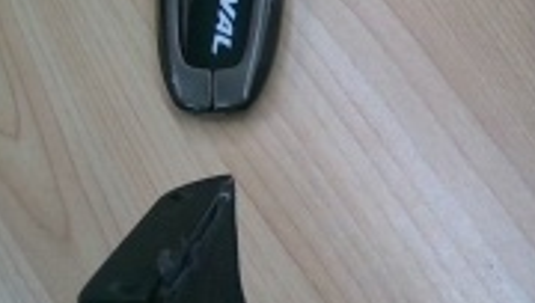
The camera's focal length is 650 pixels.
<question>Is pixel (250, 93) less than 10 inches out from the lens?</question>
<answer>Yep.</answer>
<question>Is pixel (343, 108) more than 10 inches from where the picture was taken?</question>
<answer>Nope.</answer>
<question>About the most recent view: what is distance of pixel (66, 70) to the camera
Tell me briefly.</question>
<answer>The scene depth at pixel (66, 70) is 9.1 inches.</answer>
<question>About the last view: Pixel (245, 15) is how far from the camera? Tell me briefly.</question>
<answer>In camera coordinates, pixel (245, 15) has a depth of 8.3 inches.</answer>
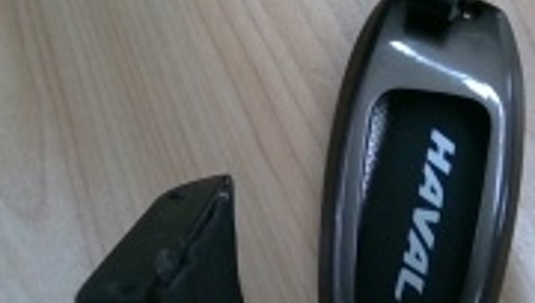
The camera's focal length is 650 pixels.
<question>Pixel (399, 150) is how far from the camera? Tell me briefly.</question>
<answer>Along the camera's viewing axis, pixel (399, 150) is 5.3 inches out.</answer>
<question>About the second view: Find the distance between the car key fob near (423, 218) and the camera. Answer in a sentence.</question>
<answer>The depth of the car key fob near (423, 218) is 5.3 inches.</answer>
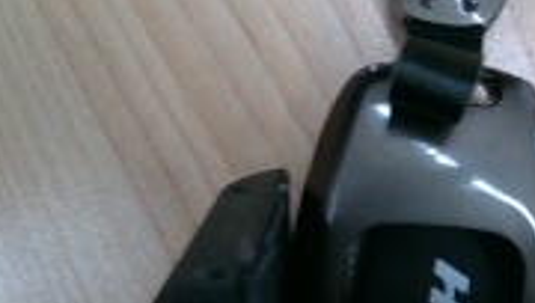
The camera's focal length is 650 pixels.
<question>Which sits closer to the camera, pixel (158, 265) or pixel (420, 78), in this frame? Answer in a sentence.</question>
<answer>Of pixel (158, 265) and pixel (420, 78), the lower depth value goes to pixel (420, 78).</answer>
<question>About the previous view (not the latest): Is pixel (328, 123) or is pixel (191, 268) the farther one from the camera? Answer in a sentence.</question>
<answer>From the camera's viewpoint, the farther of pixel (328, 123) and pixel (191, 268) is pixel (328, 123).</answer>
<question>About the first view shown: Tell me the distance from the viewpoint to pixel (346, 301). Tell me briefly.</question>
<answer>Pixel (346, 301) sits 7.6 inches from the camera.</answer>
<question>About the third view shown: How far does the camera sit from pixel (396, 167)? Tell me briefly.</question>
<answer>Pixel (396, 167) appears at a camera distance of 3.1 inches.</answer>
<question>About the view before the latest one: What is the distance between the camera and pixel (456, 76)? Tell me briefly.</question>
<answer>Pixel (456, 76) appears at a camera distance of 5.2 inches.</answer>
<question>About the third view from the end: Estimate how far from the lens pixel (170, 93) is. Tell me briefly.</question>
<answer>Looking through the camera, pixel (170, 93) is about 8.3 inches away.</answer>
